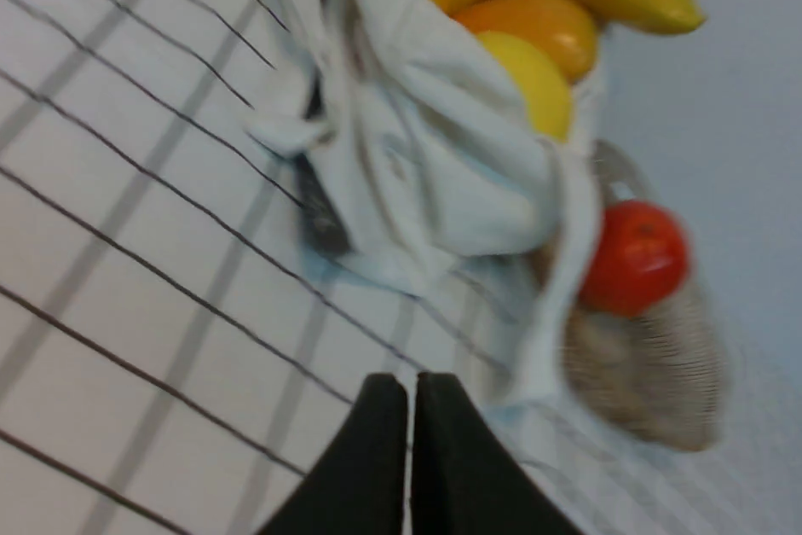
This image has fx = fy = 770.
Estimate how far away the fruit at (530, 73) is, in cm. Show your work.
Physical size ≈ 6.3 cm
Edge pixels: (506, 33), (567, 132)
Size in pixels = √((567 − 506)² + (132 − 33)²) = 116 px
Depth = focal length × physical size / size in pixels = 770 × 6.3 / 116 = 41.8 cm
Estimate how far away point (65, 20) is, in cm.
29.5
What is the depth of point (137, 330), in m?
0.257
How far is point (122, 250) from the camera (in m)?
0.268
